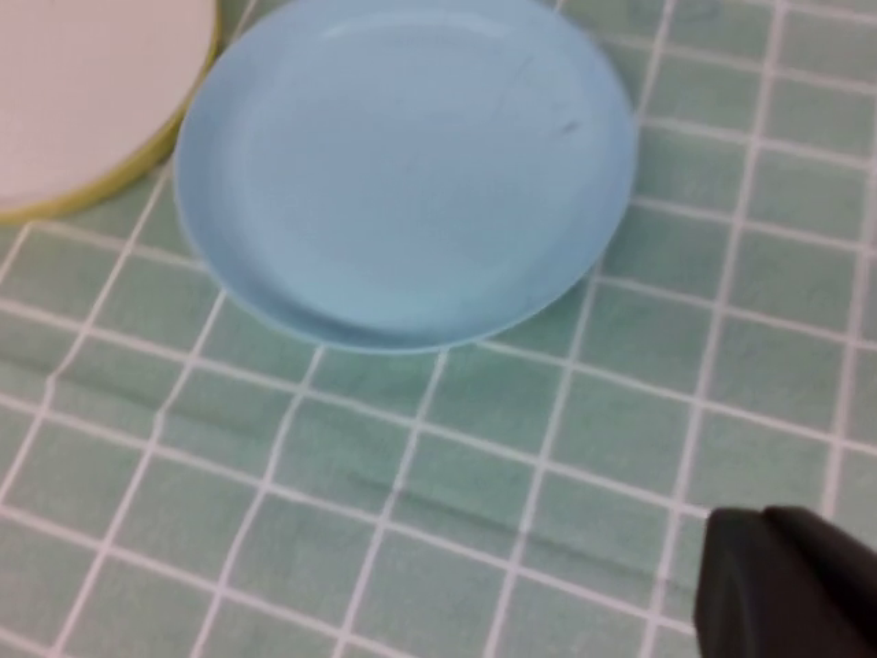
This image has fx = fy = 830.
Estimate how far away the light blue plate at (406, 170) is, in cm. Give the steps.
Real size ≈ 19.4 cm
Opposite edges: (176, 176), (633, 176)
Apparent size = 633 - 176 = 457 px
Distance from the camera = focal length × real size / apparent size = 830 × 19.4 / 457 = 35.2 cm
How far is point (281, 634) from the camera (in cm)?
29.7
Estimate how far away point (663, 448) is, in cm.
30.8
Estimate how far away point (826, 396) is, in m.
0.311
